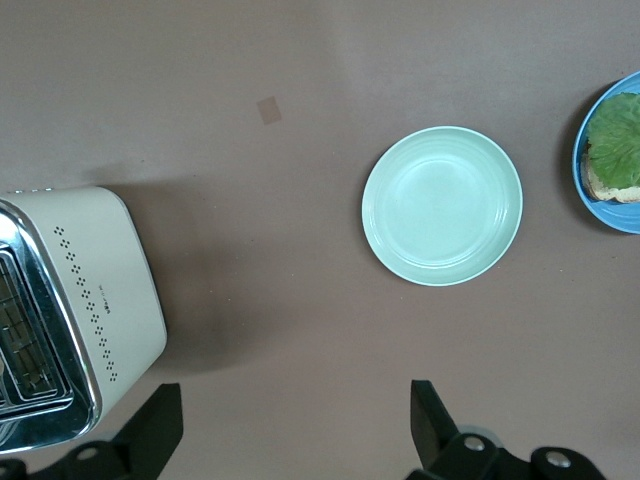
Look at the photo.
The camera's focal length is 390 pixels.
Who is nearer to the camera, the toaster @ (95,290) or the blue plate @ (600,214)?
the toaster
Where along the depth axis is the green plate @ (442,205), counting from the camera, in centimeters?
~49.7 centimeters
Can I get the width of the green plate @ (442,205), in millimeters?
~202 millimeters
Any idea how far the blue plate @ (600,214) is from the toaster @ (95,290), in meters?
~0.596 meters
